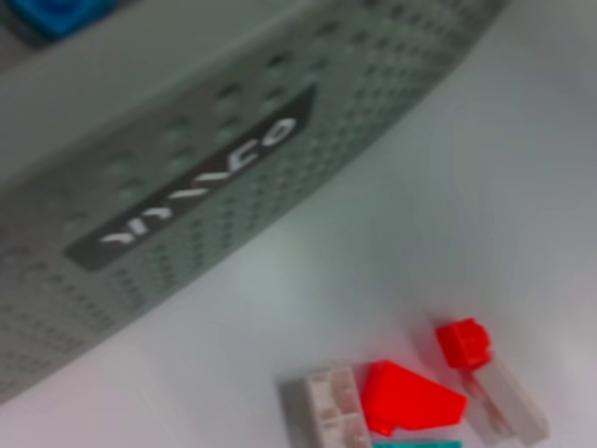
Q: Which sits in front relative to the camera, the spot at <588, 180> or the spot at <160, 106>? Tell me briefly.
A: The spot at <160, 106> is closer.
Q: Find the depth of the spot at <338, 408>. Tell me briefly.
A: I'd estimate 19.4 cm.
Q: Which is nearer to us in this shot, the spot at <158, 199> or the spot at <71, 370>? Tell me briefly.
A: The spot at <158, 199>.
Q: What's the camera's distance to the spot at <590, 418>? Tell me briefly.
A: Roughly 21.5 cm.
